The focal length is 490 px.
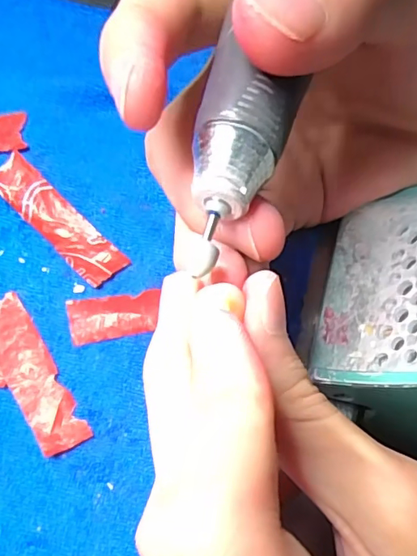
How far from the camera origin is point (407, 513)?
9.3 cm

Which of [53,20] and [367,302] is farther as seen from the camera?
[53,20]

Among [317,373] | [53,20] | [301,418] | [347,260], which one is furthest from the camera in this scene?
[53,20]

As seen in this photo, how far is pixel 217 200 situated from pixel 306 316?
0.260ft

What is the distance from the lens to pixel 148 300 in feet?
0.57

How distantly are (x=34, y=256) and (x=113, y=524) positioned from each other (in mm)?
98

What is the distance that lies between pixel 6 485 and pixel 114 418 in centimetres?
3.8

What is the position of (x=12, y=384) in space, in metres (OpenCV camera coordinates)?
(-0.063, 0.035, 0.158)

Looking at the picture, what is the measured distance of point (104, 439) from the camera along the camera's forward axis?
5.92 inches

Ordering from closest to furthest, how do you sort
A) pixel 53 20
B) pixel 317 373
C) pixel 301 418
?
1. pixel 301 418
2. pixel 317 373
3. pixel 53 20

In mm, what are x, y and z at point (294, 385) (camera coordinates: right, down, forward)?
(19, 24, 104)

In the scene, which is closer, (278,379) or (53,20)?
(278,379)

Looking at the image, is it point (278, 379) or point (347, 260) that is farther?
point (347, 260)

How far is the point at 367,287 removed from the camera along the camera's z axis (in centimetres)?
16.7

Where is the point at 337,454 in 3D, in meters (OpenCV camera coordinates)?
(0.028, 0.038, 0.100)

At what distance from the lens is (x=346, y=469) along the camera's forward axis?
0.10m

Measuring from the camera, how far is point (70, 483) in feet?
0.47

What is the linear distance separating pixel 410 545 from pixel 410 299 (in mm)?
84

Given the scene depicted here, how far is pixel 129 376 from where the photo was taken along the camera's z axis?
161 millimetres

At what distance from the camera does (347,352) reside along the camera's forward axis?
15.7cm

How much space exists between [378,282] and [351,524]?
9.4 centimetres

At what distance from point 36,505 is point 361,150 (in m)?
0.15

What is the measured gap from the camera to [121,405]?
0.16m
